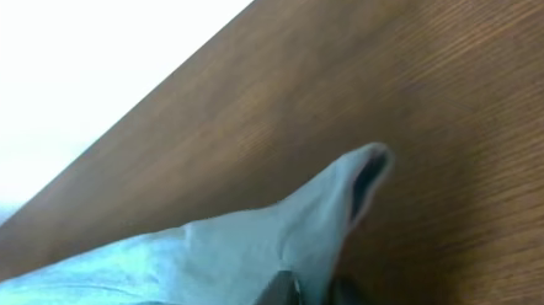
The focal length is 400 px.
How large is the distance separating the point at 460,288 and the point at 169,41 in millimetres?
310

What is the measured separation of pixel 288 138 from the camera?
265mm

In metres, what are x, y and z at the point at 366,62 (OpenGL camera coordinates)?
(0.057, 0.054, -0.233)

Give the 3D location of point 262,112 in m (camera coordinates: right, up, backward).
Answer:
(-0.006, 0.029, -0.289)

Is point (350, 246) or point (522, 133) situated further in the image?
point (350, 246)

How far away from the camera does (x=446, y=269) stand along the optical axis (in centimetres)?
17.5

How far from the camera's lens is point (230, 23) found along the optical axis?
34.5 cm

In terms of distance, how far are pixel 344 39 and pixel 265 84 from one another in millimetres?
71

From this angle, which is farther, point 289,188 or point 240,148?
point 240,148

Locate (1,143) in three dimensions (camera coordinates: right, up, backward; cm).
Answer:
(-30.2, 1.1, -48.0)

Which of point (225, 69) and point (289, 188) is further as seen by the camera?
point (225, 69)

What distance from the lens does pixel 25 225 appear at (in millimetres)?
601

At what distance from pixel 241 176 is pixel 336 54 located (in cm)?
10.8

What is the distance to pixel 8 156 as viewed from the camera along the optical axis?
509mm

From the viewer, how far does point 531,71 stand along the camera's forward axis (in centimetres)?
16.6

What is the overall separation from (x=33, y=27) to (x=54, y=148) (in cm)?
20.6

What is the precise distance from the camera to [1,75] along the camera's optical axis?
38.2 cm

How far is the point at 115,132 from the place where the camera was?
1.499ft

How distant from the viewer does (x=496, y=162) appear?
0.554ft

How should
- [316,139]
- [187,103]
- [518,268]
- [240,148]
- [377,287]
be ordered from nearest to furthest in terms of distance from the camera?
[518,268] < [377,287] < [316,139] < [240,148] < [187,103]

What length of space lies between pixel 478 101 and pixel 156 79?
1.045 ft

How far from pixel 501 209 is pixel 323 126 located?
0.11 meters

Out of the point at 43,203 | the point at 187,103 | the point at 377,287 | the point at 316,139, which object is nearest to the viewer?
the point at 377,287
